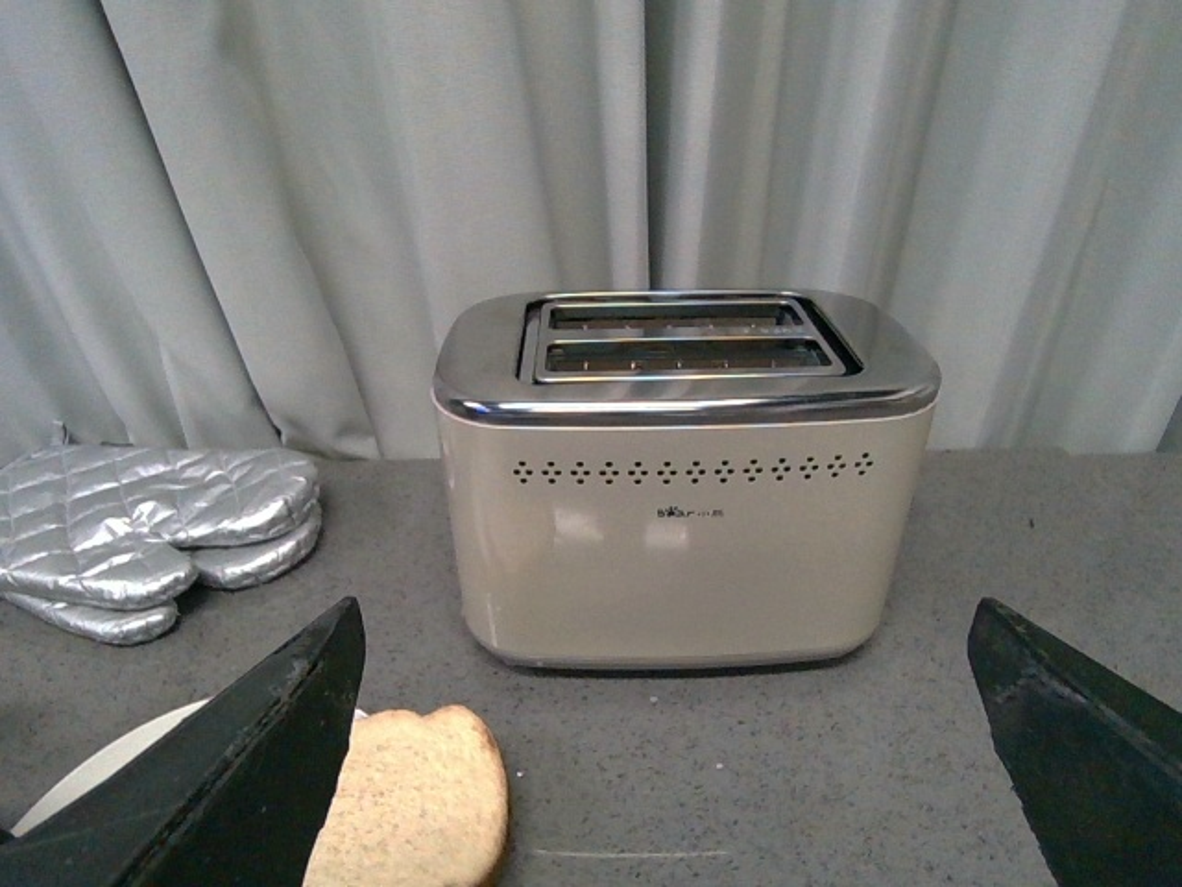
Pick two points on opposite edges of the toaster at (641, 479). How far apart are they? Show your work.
Actual size ≈ 23.4 cm
Endpoints: (446, 479), (915, 479)
Apparent size = 915 − 446 = 469 px
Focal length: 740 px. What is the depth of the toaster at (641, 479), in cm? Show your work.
Distance = focal length × actual size ÷ apparent size = 740 × 23.4 ÷ 469 = 36.9 cm
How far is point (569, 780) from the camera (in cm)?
37.2
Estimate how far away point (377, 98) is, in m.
0.508
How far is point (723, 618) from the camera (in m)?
0.396
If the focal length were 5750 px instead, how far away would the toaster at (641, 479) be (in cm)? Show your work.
Distance = focal length × actual size ÷ apparent size = 5750 × 23.4 ÷ 469 = 286.9 cm
